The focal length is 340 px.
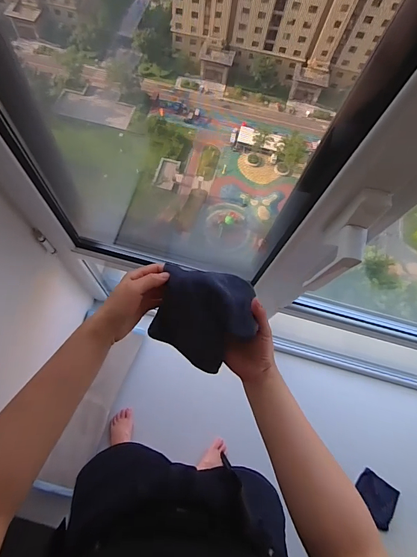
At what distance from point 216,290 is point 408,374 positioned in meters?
1.540

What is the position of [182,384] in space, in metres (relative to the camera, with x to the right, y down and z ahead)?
(-0.112, 0.410, 1.401)

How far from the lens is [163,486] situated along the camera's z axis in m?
0.491

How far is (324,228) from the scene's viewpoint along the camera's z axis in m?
0.481

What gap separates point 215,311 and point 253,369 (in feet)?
0.327

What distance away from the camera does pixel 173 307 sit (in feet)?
1.585

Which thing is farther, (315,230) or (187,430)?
(187,430)

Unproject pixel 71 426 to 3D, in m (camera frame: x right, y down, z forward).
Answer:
(-0.505, 0.528, 1.282)

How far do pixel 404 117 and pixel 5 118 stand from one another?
1.676 feet

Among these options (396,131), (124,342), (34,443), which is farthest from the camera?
(124,342)

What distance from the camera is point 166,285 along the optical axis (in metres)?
0.462

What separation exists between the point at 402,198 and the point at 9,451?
0.505 meters

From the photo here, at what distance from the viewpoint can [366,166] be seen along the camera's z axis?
0.359m

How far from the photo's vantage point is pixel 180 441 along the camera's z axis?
54.37 inches

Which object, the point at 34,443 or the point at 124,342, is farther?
the point at 124,342

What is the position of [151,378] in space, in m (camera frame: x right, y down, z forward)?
(-0.232, 0.386, 1.388)

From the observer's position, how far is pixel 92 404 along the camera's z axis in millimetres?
1315

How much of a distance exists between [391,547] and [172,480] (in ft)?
4.113

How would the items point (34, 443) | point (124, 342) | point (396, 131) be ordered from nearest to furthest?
point (396, 131), point (34, 443), point (124, 342)

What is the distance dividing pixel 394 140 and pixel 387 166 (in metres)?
0.036

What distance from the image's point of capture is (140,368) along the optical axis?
1381 mm

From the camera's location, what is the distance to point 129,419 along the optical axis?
4.318 ft

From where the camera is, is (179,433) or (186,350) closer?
(186,350)
